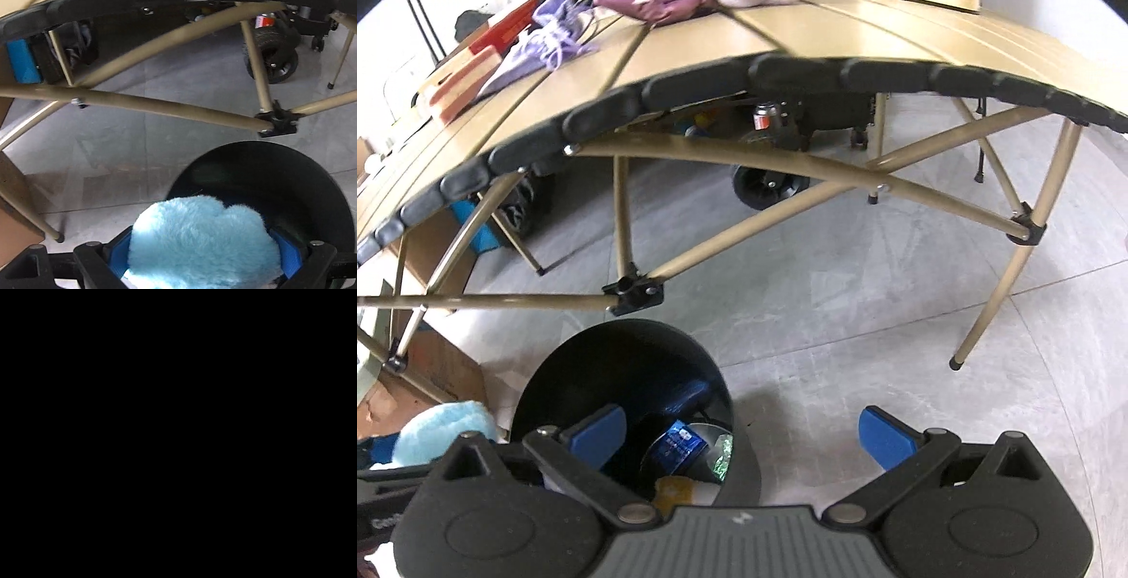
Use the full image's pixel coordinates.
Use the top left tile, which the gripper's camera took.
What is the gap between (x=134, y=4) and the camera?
9.2 cm

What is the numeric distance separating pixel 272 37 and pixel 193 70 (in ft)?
0.94

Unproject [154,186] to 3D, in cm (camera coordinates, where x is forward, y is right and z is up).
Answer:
(59.9, -5.7, -9.5)

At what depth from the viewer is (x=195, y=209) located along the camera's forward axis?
12.5cm

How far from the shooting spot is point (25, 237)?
479 millimetres

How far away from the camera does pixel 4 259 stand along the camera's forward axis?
47.4 centimetres

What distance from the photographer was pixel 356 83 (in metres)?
0.79

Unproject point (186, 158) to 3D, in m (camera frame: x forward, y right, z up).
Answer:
(0.639, 0.020, -0.035)

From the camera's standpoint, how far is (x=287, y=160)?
0.31m

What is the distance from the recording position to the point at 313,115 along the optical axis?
2.294 feet

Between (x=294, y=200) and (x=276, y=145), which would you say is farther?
(x=294, y=200)

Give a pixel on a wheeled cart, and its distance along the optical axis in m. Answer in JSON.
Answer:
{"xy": [278, 50], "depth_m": 0.680}

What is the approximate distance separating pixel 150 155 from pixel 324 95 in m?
0.59

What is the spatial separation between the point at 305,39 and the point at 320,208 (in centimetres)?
95.0

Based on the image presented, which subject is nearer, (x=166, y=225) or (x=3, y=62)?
(x=166, y=225)

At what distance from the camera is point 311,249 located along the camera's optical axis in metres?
0.09

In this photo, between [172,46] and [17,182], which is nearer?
[172,46]

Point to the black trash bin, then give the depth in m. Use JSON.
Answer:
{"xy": [278, 171], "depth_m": 0.333}

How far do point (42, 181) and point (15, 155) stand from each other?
0.17 m
